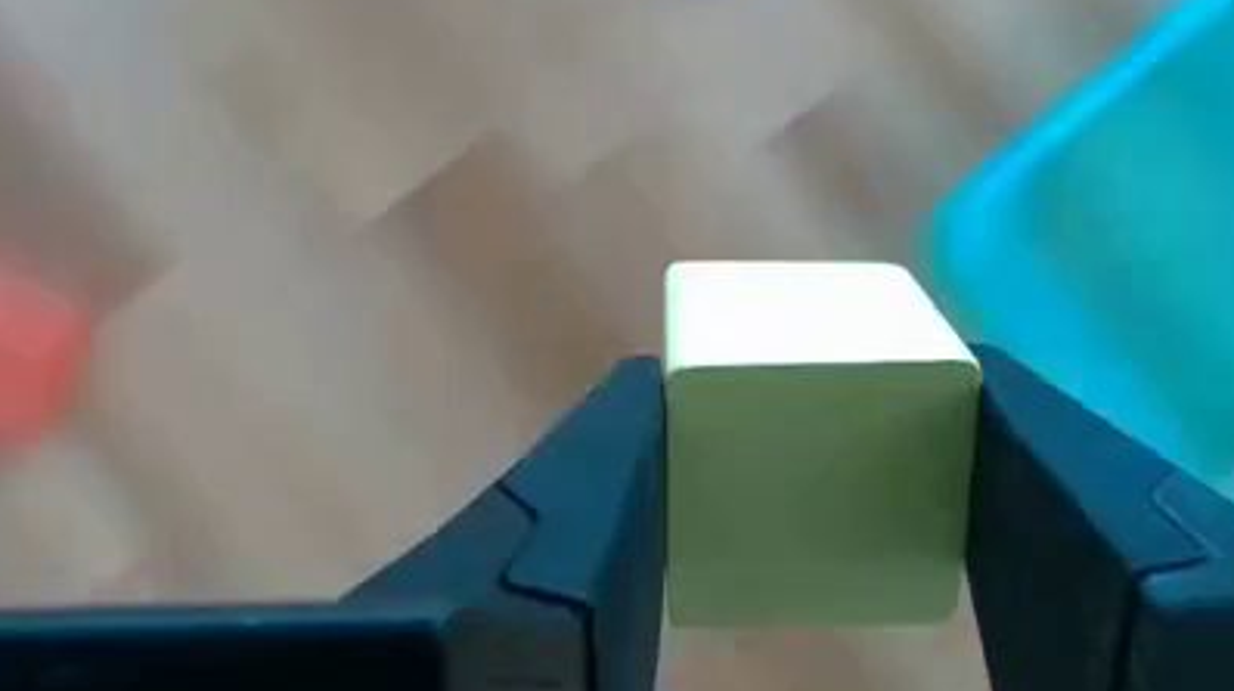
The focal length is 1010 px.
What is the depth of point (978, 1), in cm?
28.5
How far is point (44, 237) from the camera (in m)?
0.236
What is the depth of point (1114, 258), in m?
0.282
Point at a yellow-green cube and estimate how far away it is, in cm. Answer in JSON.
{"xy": [816, 435], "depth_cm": 8.9}
